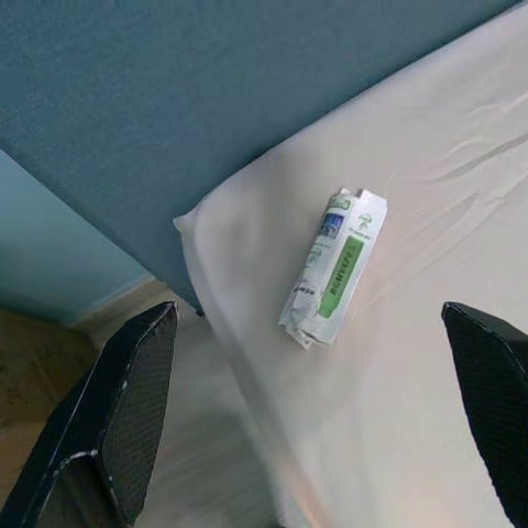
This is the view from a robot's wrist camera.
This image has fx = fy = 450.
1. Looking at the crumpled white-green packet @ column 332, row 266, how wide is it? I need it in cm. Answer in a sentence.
The width across the crumpled white-green packet @ column 332, row 266 works out to 4.5 centimeters.
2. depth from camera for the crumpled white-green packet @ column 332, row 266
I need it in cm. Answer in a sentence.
The crumpled white-green packet @ column 332, row 266 is at a depth of 35.1 centimeters.
